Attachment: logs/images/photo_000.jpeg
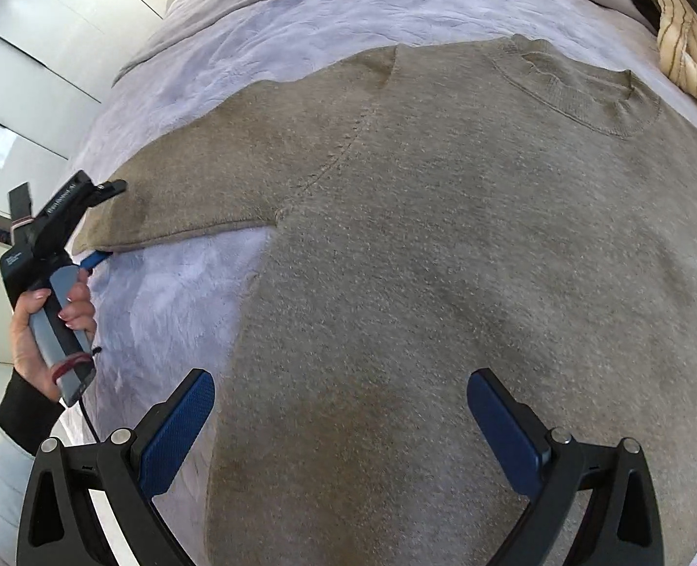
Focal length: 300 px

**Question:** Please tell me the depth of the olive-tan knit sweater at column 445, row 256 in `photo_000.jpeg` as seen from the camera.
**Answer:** 16.5 cm

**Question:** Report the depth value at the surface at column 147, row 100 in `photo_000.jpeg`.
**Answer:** 37.6 cm

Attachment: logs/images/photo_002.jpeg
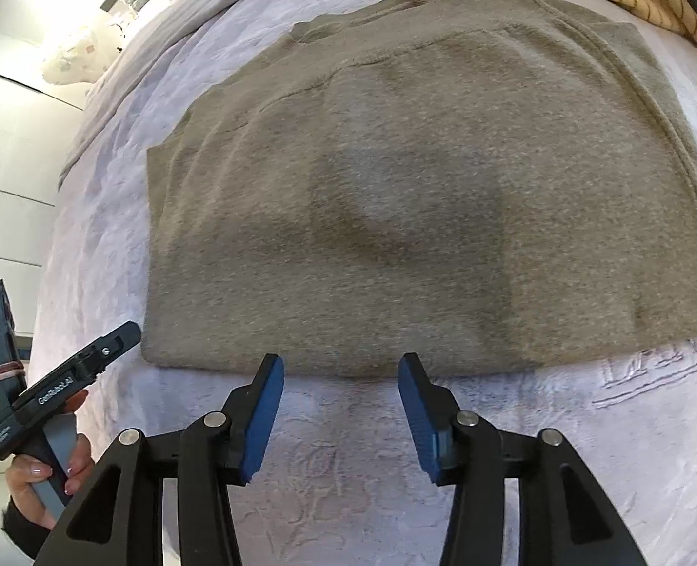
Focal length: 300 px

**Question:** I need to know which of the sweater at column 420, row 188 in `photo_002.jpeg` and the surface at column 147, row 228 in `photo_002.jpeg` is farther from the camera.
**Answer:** the surface at column 147, row 228 in `photo_002.jpeg`

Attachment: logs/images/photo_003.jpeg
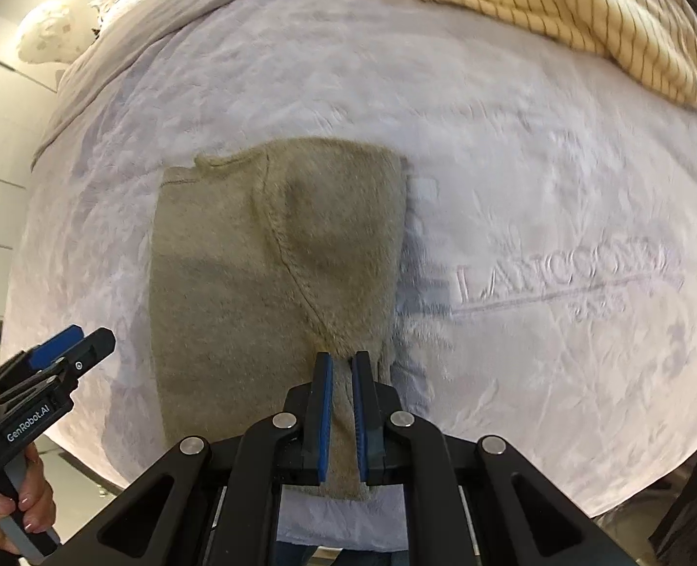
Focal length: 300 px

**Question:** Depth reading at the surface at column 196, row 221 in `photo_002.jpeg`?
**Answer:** 20.8 cm

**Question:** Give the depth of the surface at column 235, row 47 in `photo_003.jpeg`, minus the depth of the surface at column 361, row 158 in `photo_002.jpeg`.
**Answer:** 11.6 cm

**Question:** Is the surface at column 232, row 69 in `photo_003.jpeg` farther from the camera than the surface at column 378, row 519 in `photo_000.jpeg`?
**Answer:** yes

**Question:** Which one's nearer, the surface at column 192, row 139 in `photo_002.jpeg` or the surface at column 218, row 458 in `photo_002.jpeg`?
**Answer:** the surface at column 218, row 458 in `photo_002.jpeg`

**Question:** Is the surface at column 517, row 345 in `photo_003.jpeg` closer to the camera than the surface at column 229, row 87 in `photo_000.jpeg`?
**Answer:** yes

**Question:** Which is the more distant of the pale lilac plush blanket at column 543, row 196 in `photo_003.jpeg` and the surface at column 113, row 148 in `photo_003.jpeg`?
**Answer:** the surface at column 113, row 148 in `photo_003.jpeg`

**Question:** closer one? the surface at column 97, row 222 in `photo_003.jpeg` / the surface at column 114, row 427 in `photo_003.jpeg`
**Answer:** the surface at column 114, row 427 in `photo_003.jpeg`

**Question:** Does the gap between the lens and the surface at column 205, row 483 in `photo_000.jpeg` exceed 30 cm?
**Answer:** no

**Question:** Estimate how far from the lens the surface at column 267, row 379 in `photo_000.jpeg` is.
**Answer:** 18.0 cm

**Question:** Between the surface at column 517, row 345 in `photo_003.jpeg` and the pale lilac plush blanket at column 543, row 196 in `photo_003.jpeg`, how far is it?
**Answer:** 10.3 cm

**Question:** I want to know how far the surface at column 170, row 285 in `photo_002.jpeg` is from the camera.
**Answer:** 21.3 cm

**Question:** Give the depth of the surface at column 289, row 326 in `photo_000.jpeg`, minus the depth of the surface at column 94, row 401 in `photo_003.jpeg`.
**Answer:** -6.9 cm

